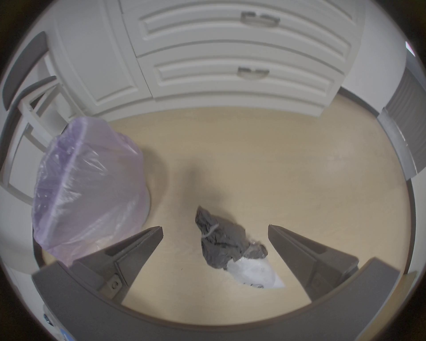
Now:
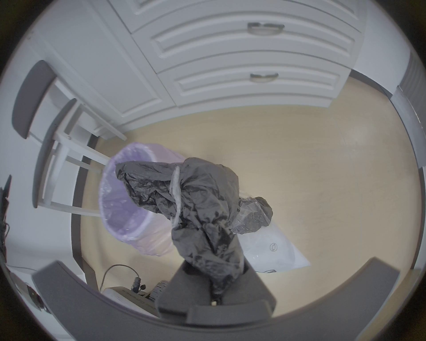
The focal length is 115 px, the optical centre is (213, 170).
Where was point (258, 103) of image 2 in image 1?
[245, 105]
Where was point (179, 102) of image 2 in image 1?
[156, 94]
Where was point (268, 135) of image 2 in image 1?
[254, 138]
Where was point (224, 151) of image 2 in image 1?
[198, 151]
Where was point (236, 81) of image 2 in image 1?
[221, 74]
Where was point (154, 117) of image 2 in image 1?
[129, 110]
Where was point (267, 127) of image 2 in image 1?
[253, 130]
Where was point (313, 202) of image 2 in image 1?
[308, 220]
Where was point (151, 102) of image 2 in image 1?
[127, 90]
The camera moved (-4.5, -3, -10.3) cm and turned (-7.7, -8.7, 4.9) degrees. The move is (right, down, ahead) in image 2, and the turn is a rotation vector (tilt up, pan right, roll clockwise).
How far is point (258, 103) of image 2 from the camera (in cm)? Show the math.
In image 1: (245, 105)
Lens distortion: too large to triangulate
Depth by eye ≈ 48.4 cm
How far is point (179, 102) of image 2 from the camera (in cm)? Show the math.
In image 1: (156, 94)
Lens distortion: too large to triangulate
Depth by eye ≈ 48.4 cm
